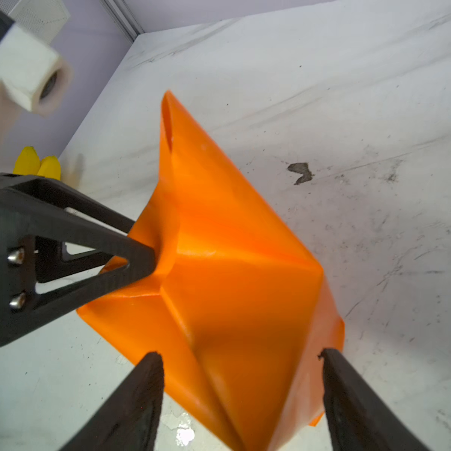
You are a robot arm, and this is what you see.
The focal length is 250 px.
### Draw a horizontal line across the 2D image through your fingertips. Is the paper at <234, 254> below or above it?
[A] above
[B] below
A

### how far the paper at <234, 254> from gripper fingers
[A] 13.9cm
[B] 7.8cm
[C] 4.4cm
C

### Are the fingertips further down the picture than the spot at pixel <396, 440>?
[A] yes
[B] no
B

